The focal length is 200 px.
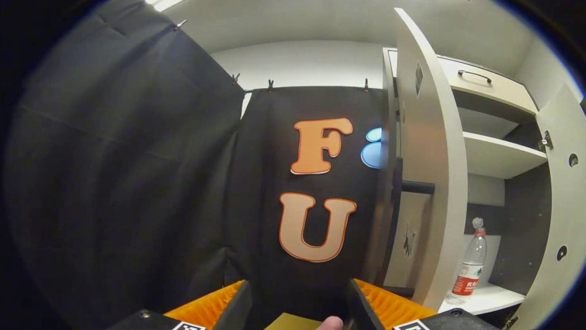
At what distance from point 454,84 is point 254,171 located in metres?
0.822

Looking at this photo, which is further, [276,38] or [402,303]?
[276,38]

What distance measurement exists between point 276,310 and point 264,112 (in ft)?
3.635

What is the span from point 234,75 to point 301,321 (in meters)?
1.503

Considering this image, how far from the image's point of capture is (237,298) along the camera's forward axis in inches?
4.00

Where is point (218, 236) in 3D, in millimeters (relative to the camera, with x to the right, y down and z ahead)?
(-301, 315, 713)

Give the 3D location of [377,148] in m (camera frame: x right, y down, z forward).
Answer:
(0.352, -0.085, 0.794)

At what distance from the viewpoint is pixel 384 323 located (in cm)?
6.4

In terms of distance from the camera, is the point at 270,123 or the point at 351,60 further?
the point at 351,60

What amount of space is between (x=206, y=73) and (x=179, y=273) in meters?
0.896

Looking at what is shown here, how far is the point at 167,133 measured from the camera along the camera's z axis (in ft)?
1.841

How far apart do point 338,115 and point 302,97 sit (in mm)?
232

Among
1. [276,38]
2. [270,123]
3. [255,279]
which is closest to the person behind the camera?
[255,279]

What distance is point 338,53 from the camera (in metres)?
1.523

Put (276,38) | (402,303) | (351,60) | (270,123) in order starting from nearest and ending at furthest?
(402,303)
(270,123)
(351,60)
(276,38)

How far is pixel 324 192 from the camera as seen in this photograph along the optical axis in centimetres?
78.7

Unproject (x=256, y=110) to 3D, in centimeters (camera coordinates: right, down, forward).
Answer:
(-19.1, -32.4, 101.2)

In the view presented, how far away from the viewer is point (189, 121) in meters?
0.658

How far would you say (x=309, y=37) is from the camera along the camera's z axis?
5.854 feet

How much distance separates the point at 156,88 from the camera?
494 mm

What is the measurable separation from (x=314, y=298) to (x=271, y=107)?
105.5 cm

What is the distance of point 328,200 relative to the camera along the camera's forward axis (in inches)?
30.35
